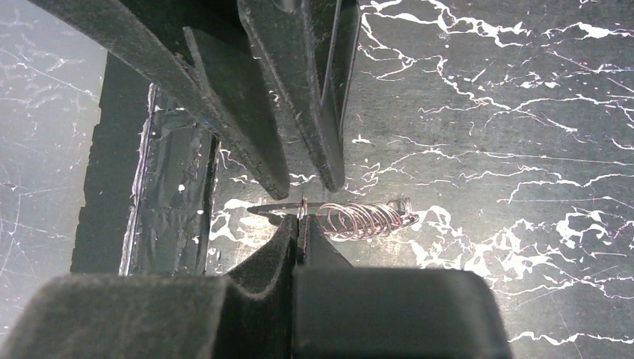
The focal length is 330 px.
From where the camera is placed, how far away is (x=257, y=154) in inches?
4.91

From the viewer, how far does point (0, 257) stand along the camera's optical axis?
30.3 centimetres

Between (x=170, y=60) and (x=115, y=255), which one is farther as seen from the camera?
(x=115, y=255)

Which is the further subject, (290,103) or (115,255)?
(115,255)

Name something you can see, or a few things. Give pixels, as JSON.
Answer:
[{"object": "keyring", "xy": [362, 218]}]

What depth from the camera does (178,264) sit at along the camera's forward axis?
0.297m

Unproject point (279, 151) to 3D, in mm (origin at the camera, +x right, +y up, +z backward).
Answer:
(-16, 13, -138)

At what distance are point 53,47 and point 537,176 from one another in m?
0.491

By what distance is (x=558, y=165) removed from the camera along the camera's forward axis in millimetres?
289

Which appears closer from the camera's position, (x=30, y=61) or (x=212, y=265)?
(x=212, y=265)

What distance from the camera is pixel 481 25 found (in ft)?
1.018

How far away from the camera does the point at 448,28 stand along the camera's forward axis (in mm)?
312

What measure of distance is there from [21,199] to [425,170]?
38.6 centimetres

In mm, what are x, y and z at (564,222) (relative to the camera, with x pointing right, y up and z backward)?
(217, -35, -282)

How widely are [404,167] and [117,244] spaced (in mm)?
275

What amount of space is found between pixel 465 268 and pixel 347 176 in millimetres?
130

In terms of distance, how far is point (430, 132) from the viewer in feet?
0.980

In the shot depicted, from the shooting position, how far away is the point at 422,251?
0.285 m
